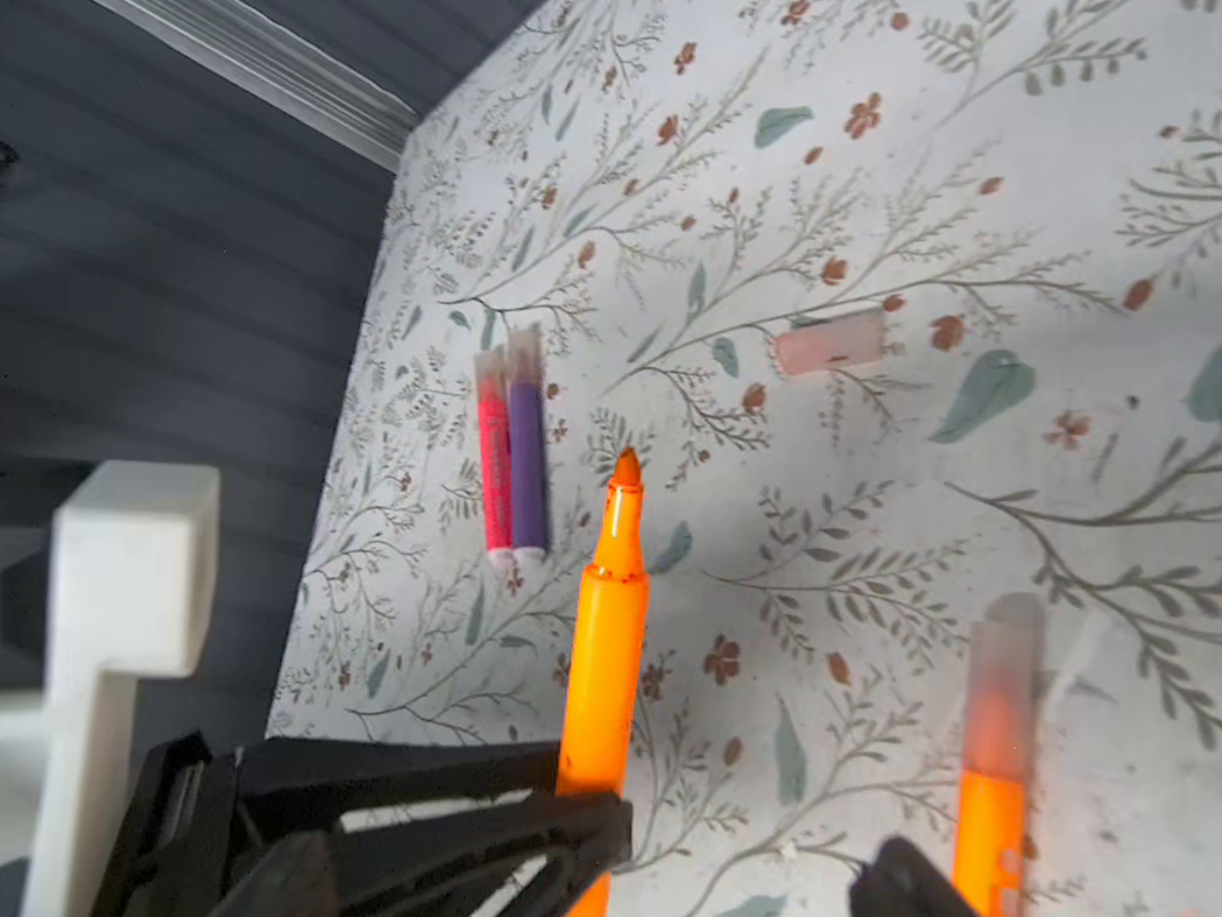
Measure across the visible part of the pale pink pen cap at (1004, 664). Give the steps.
True span ~ 4.5 cm
Endpoints: (997, 777), (1009, 594)
Span in pixels = sqrt((1009 - 997)**2 + (777 - 594)**2) = 183 px
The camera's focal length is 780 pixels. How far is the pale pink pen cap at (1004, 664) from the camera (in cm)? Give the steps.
Depth = focal length * true span / span in pixels = 780 * 4.5 / 183 = 19.2 cm
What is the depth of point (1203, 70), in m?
0.21
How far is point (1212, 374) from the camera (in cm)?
19.0
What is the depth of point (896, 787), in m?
0.22
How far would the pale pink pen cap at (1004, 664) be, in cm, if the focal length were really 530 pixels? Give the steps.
Depth = focal length * true span / span in pixels = 530 * 4.5 / 183 = 13.0 cm
